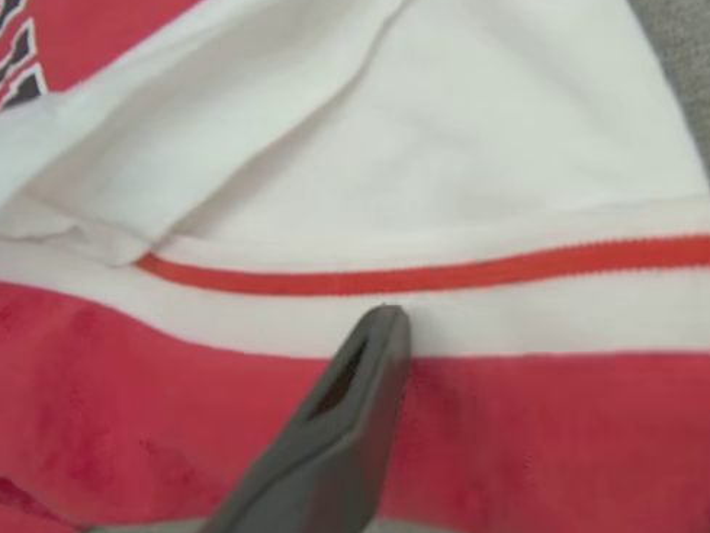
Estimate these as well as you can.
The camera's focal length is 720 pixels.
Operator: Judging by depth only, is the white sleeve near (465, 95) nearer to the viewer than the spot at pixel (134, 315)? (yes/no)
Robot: Yes
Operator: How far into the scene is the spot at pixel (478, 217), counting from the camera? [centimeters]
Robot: 10.4 centimeters
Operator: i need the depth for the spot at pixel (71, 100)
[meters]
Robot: 0.132 meters
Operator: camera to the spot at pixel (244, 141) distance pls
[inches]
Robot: 5.0 inches
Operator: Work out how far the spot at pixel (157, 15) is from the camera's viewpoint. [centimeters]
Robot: 16.6 centimeters
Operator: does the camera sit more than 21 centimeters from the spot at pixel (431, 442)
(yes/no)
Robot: No
